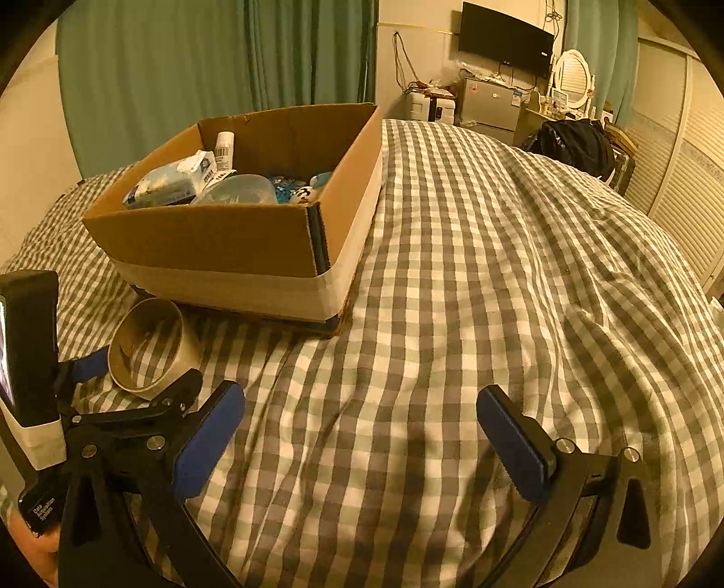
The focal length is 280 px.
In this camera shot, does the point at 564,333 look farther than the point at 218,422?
Yes

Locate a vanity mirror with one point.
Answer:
(574, 74)

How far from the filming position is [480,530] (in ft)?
0.298

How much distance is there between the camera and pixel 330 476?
12.4cm

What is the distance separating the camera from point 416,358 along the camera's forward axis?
0.170 m

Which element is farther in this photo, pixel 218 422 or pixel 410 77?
pixel 410 77

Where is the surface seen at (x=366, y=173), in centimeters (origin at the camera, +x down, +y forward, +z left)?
(-9.4, 18.6, -0.3)

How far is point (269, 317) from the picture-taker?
183 mm

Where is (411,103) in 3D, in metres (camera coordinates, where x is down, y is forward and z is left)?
(-1.216, 1.359, -0.300)

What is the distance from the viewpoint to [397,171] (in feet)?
1.007

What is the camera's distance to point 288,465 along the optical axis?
0.428ft

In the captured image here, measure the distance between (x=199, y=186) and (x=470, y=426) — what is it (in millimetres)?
232

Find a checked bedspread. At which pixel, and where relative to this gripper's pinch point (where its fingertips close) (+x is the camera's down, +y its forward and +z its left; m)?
(475, 279), offset (-0.055, 0.073, -0.087)

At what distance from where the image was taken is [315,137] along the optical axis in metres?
0.243

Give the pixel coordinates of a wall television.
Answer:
(504, 37)

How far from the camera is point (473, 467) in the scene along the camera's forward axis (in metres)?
0.116

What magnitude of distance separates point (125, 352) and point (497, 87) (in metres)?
1.992

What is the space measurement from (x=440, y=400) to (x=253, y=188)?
16.8cm

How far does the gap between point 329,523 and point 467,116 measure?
1.880 meters

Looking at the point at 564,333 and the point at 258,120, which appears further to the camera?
the point at 258,120
